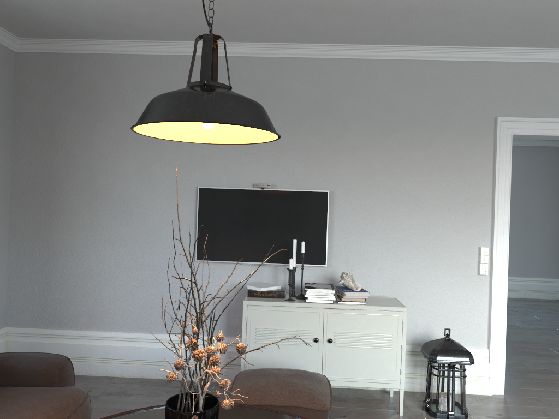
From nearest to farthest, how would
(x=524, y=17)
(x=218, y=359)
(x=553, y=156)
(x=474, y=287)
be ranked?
(x=218, y=359) < (x=524, y=17) < (x=474, y=287) < (x=553, y=156)

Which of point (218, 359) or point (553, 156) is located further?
point (553, 156)

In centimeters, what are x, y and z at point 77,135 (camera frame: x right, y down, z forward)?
(-167, -59, 401)

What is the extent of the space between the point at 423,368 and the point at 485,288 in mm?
803

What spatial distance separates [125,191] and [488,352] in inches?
126

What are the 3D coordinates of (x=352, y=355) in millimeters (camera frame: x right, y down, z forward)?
(514, 1044, 3390)

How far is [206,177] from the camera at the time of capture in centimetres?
396

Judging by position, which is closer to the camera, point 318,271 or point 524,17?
point 524,17

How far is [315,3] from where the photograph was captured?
122 inches

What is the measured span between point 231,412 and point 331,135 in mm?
2385

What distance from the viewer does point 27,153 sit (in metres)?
4.03

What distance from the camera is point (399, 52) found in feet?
12.7

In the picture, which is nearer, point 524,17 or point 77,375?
point 524,17

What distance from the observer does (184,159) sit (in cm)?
398

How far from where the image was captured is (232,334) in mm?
3948

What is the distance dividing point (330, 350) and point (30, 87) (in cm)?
321

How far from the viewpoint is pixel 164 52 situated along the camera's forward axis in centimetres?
397

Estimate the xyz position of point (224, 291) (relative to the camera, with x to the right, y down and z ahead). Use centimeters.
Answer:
(-45, 69, 395)

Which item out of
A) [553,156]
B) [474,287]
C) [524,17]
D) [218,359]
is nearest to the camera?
[218,359]

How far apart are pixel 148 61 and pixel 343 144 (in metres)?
1.74

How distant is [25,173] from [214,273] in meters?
1.78

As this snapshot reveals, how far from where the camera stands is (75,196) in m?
4.01

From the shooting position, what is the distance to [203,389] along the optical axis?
64.9 inches
